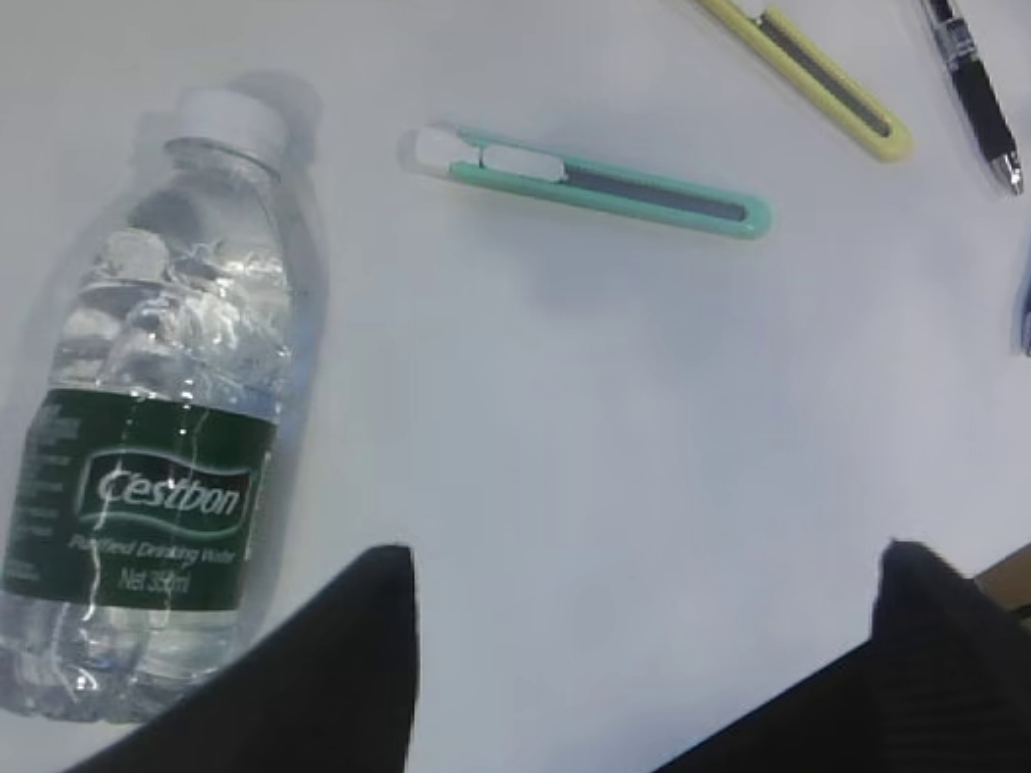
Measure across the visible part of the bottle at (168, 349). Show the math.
True span ≈ 17.5 cm
Edge pixels: (95, 719), (219, 92)
Apparent span = √((219 − 95)² + (719 − 92)²) = 639 px
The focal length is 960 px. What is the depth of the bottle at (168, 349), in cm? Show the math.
Distance from the camera = focal length × true span / apparent span = 960 × 17.5 / 639 = 26.3 cm
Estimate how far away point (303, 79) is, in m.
0.334
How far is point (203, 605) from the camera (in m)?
0.259
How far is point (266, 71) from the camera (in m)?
0.332
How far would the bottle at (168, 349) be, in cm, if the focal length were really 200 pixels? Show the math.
Distance from the camera = focal length × true span / apparent span = 200 × 17.5 / 639 = 5.5 cm
